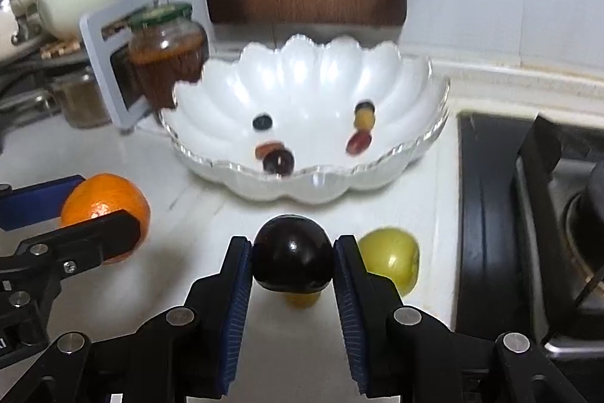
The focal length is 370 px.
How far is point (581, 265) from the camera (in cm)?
20.3
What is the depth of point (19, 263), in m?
0.092
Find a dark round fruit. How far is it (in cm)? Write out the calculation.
Position in the image: (291, 257)
Endpoints: (292, 215), (292, 292)
Size in the image = 292 - 215 = 77 px
Physical size ≈ 2.6 cm
Distance = focal length * physical size / size in the image = 370 * 2.6 / 77 = 12.5 cm
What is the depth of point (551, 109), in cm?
39.7
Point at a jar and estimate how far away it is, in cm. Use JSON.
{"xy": [167, 46], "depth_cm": 40.3}
